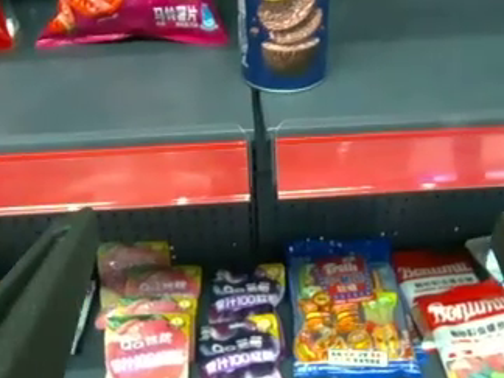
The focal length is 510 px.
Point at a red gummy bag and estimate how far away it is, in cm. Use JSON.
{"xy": [125, 0], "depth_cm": 41.5}
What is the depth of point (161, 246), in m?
0.780
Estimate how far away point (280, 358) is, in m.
0.665
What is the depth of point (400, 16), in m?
0.475
